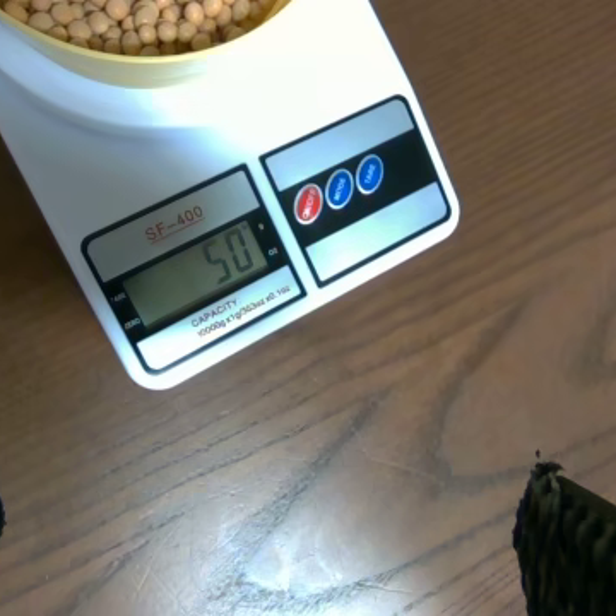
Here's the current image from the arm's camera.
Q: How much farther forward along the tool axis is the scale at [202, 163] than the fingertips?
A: ~13.5 centimetres.
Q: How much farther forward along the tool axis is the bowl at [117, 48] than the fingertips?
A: ~11.2 centimetres.
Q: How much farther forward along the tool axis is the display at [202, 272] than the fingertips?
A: ~11.9 centimetres.
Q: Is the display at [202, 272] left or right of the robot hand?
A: Left.
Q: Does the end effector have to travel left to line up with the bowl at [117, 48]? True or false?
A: True.
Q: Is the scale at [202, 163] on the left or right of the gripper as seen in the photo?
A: Left.
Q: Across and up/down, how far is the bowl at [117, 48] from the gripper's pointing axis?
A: 4.4 centimetres to the left / 6.9 centimetres up.
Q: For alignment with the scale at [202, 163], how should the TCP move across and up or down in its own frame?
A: 2.3 centimetres to the left / 3.0 centimetres up.
